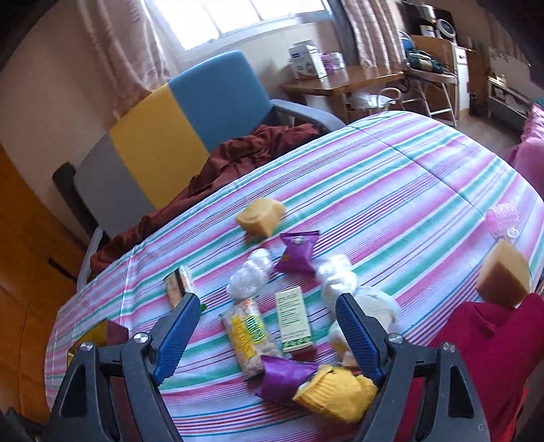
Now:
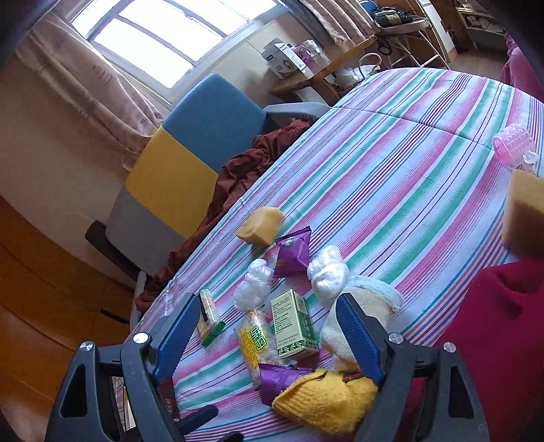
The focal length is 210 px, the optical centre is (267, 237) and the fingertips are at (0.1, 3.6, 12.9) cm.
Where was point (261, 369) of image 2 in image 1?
[264, 361]
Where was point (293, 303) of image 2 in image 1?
[301, 300]
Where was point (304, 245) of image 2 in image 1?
[311, 247]
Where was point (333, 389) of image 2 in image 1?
[349, 381]
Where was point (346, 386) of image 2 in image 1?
[357, 379]
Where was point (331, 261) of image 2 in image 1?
[344, 268]
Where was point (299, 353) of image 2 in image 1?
[304, 348]
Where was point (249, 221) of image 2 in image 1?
[250, 208]
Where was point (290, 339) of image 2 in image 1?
[297, 334]
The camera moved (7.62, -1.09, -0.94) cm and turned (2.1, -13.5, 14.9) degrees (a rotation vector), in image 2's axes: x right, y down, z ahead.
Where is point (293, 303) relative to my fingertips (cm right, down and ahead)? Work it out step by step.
In image 1: (301, 300)
Lens distortion: small
With the camera's turn undone = (301, 300) rotated by (-2.1, 13.5, -14.9) degrees = (373, 295)
Disparity in x = 373 − 293 = 80 px
Pixels from centre = 373 − 267 = 106 px
Depth = (focal length × move right − pixels from centre × move ahead) / disparity = (210 × 7.62 − 106 × (-0.94)) / 80 = (1600.2 − (-99.64)) / 80 = 1699.84 / 80 = 21.2 cm
Right of the camera ≈ 2.7 cm
Down from the camera ≈ 7.0 cm
From the fingertips = (right, down, depth) − fingertips = (2.7, 7.0, 21.2) − (0.1, 3.6, 12.9) = (2.6, 3.4, 8.3) cm
Between the fingers? no
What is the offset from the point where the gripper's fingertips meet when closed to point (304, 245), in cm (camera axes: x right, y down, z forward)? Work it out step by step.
In image 1: (311, 247)
Lens distortion: small
With the camera's turn undone = (311, 247) rotated by (-2.1, 13.5, -14.9) degrees = (368, 236)
Disparity in x = 368 − 304 = 64 px
Pixels from centre = 368 − 267 = 101 px
Depth = (focal length × move right − pixels from centre × move ahead) / disparity = (210 × 7.62 − 101 × (-0.94)) / 64 = (1600.2 − (-94.94)) / 64 = 1695.14 / 64 = 26.5 cm
Right of the camera = (x − centre x) × depth / focal length = (304 − 267) × 26.5 / 210 = 4.7 cm
Down from the camera = (y − centre y) × depth / focal length = (245 − 237) × 26.5 / 210 = 1.0 cm
From the fingertips = (right, down, depth) − fingertips = (4.7, 1.0, 26.5) − (0.1, 3.6, 12.9) = (4.6, -2.6, 13.6) cm
Between the fingers? no
